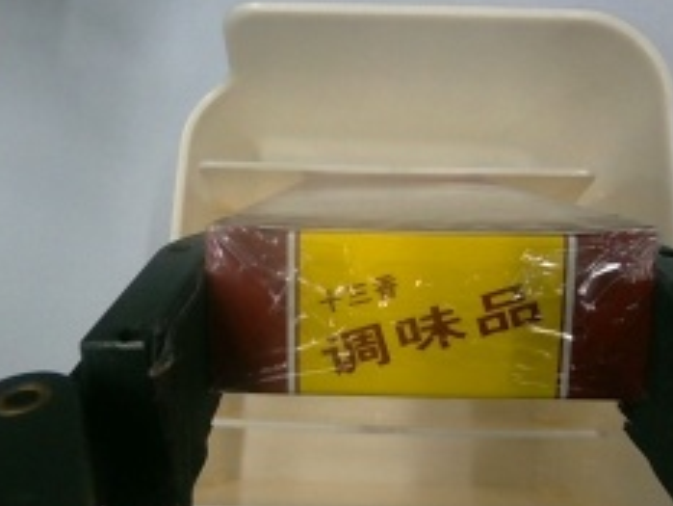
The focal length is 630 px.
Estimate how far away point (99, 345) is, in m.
0.061
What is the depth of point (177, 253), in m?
0.082
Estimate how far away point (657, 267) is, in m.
0.076
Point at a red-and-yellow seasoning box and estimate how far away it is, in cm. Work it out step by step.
Location: (457, 287)
Edge pixels: (209, 290), (651, 290)
Size in pixels = 651 - 209 = 442 px
Actual size: about 5.3 cm
Distance = focal length * actual size / size in pixels = 630 * 5.3 / 442 = 7.6 cm
